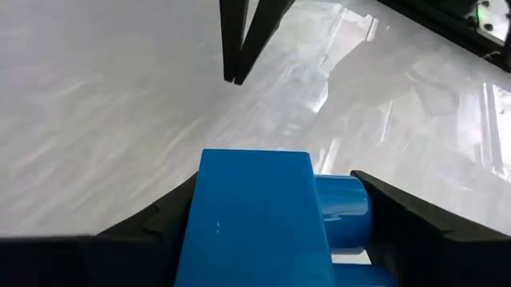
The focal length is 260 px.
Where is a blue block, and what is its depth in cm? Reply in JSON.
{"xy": [256, 245], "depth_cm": 6.1}
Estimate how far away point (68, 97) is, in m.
0.139
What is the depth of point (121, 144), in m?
0.133
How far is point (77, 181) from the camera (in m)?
0.119
